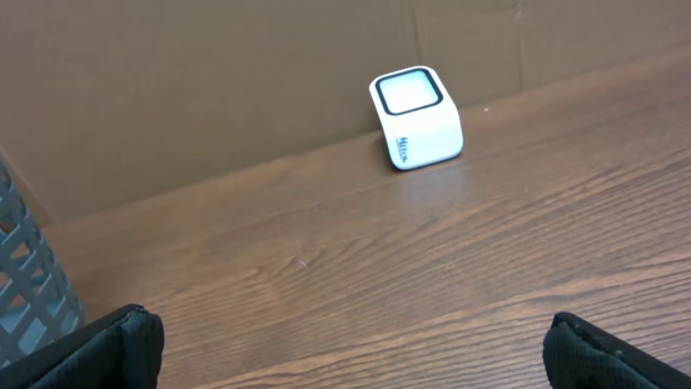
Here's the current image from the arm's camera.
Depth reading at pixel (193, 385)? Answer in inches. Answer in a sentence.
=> Relative to the camera, pixel (193, 385) sits at a depth of 12.1 inches.
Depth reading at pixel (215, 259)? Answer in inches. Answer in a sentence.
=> Relative to the camera, pixel (215, 259) sits at a depth of 17.4 inches.
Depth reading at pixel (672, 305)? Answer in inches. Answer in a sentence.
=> Relative to the camera, pixel (672, 305) sits at a depth of 10.2 inches.
